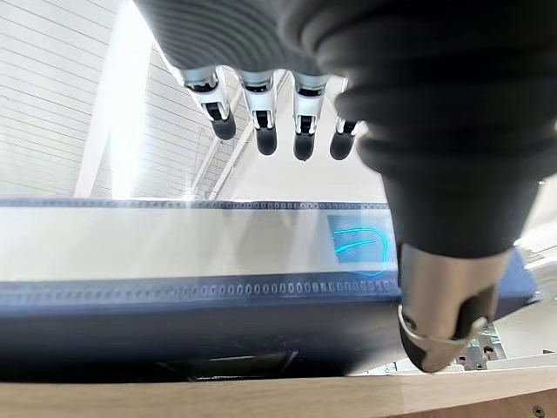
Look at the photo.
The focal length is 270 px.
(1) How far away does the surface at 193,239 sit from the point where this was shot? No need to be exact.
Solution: 11 cm
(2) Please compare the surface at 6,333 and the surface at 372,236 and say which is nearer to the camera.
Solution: the surface at 6,333
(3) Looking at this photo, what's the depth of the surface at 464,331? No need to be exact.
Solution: 8 cm
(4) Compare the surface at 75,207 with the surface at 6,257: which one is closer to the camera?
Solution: the surface at 6,257
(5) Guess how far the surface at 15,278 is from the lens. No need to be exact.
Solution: 8 cm
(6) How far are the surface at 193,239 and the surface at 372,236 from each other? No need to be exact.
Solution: 7 cm
